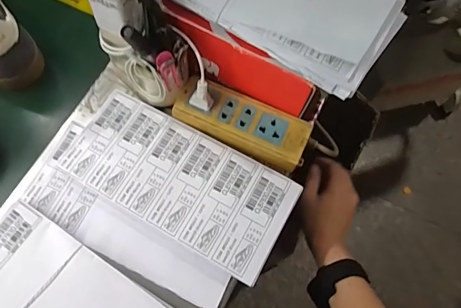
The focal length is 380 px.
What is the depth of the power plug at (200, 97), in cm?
41.1
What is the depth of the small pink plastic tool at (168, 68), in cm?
39.8
